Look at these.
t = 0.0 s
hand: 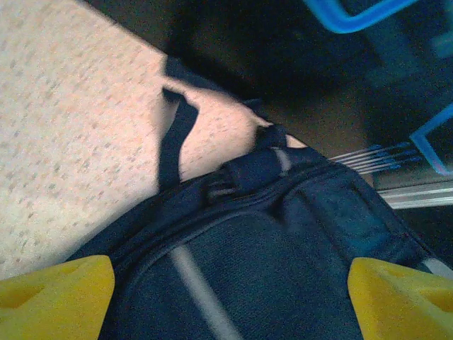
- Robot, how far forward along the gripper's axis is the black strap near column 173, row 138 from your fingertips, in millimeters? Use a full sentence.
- The along-axis distance from the fingertips to the black strap near column 173, row 138 works out to 192 millimetres.
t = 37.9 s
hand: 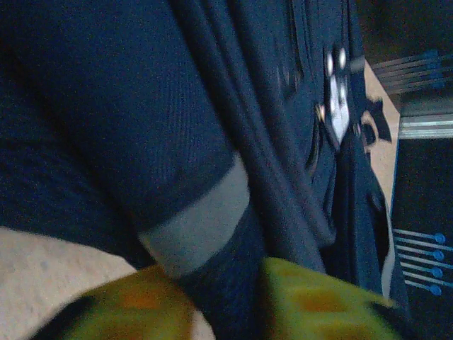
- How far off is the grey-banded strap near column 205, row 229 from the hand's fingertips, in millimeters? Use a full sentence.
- From the end effector fingertips to the grey-banded strap near column 205, row 229 it is 32 millimetres.
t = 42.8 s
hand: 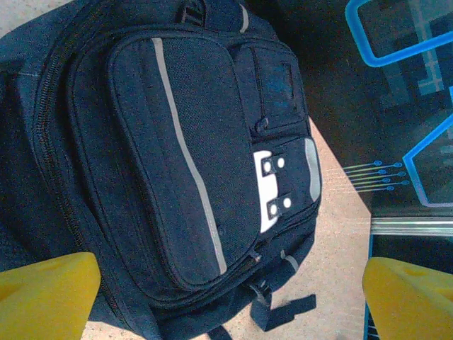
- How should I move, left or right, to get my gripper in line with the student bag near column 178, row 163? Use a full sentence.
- In the photo, the student bag near column 178, row 163 is found to the left of the gripper.
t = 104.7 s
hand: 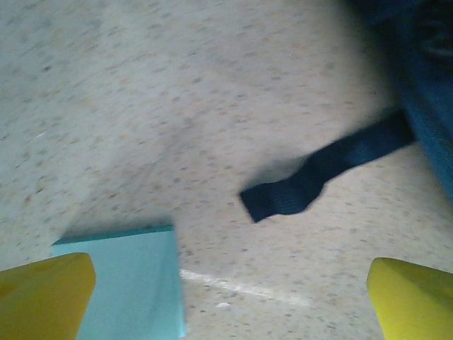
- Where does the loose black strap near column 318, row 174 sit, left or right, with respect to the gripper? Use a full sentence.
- The lateral correction needed for the loose black strap near column 318, row 174 is to the right.
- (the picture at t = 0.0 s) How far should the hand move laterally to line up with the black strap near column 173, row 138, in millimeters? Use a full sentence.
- For the fingers to line up with the black strap near column 173, row 138, the hand should shift 58 millimetres to the left.
